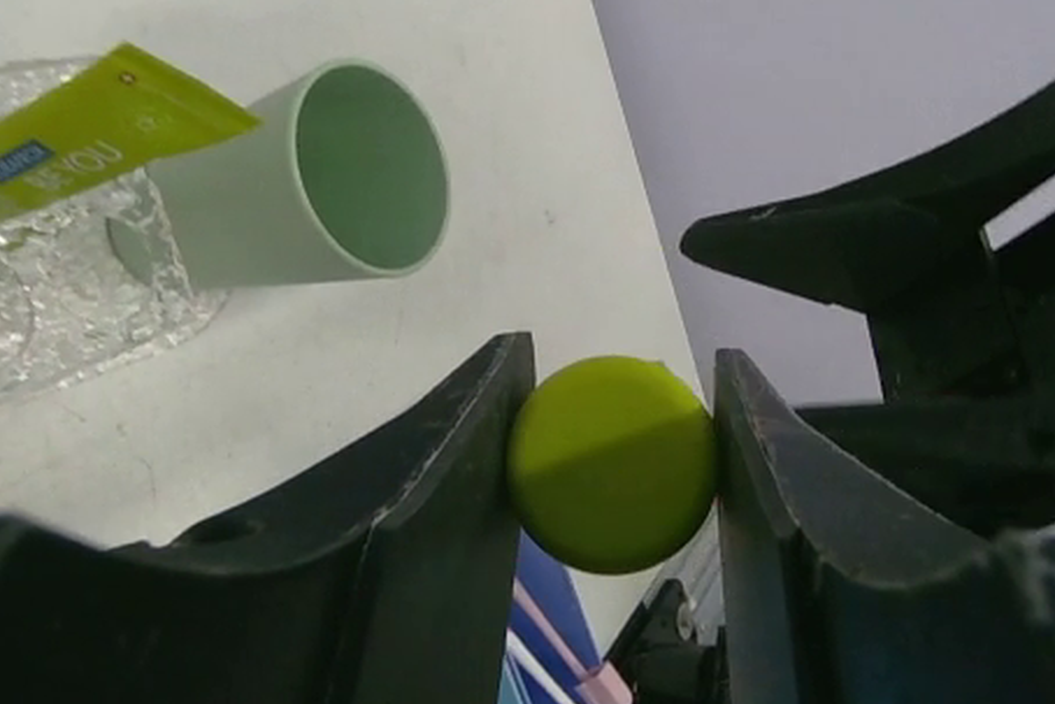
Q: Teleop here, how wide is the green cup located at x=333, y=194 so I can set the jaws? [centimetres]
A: Around 7.3cm
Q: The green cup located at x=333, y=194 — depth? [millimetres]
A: Around 413mm
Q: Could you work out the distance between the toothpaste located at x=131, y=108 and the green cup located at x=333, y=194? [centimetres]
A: Around 15.1cm
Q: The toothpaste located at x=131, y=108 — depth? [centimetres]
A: Around 26.2cm
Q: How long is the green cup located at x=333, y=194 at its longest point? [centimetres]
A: Around 11.2cm
